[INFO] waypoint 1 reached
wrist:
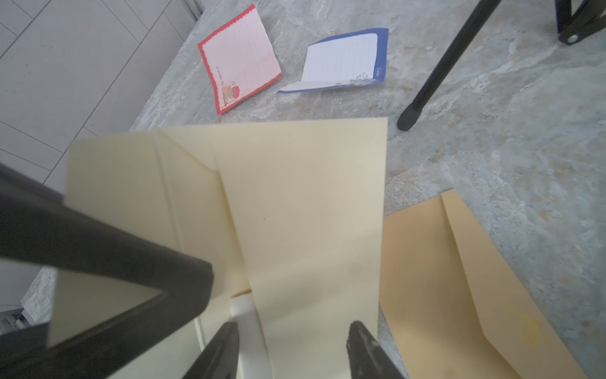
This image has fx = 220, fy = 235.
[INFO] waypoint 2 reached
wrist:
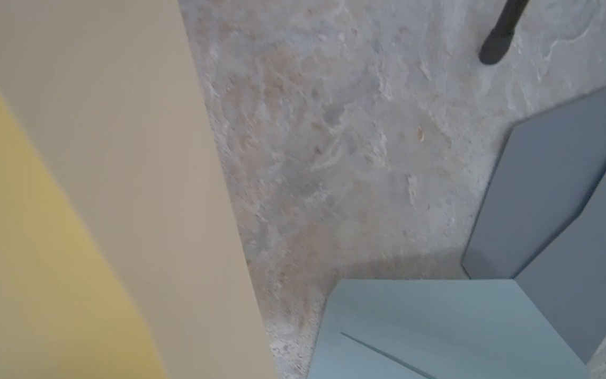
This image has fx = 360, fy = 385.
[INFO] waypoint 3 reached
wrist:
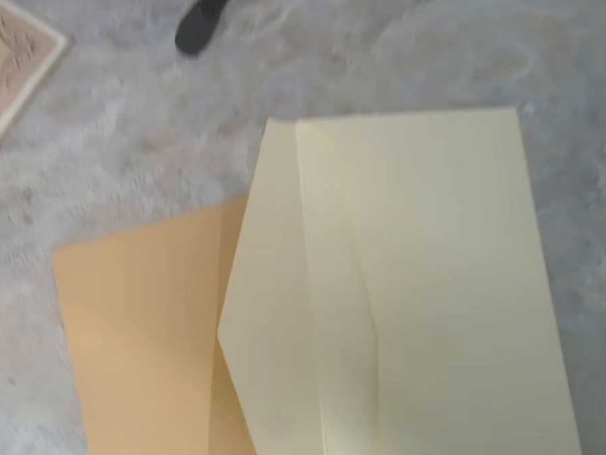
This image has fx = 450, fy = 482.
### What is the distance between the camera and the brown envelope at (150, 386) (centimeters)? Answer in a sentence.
Its depth is about 21.4 centimetres.

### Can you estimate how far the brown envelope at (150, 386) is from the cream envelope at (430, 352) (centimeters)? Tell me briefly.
Close to 13.9 centimetres.

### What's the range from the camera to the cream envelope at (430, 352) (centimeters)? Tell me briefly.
Looks like 25.3 centimetres.

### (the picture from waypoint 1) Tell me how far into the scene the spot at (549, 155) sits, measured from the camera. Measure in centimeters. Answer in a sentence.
That's 22.6 centimetres.

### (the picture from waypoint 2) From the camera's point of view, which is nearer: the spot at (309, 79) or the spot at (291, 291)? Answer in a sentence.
The spot at (291, 291) is in front.

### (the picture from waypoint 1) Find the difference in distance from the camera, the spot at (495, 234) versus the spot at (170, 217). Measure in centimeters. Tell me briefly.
Close to 14.0 centimetres.

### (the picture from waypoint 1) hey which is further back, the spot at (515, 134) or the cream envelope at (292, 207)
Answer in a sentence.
That's the spot at (515, 134).

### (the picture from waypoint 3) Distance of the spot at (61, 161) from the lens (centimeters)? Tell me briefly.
Estimated at 23.7 centimetres.

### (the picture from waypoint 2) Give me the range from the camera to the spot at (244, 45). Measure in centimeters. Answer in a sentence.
It's roughly 27.5 centimetres from the lens.

